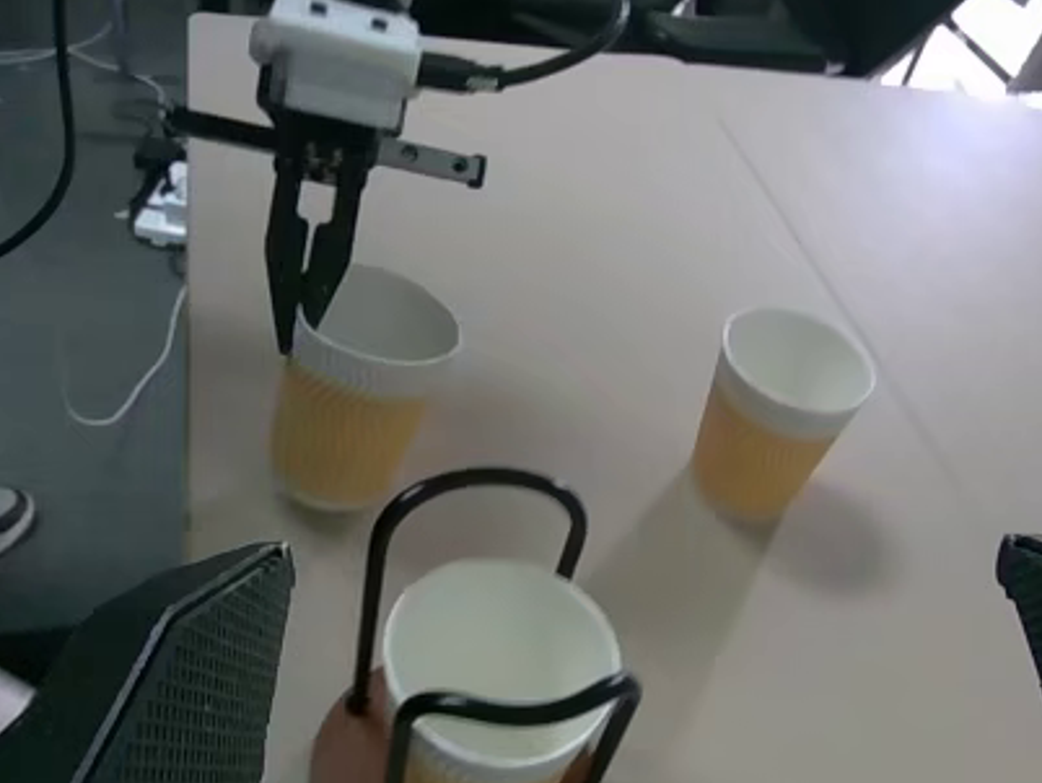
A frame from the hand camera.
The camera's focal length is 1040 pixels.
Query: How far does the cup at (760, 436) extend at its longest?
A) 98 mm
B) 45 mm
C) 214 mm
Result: A
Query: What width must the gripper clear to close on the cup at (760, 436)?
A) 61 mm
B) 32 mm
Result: A
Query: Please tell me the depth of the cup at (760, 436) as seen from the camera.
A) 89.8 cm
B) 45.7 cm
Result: B
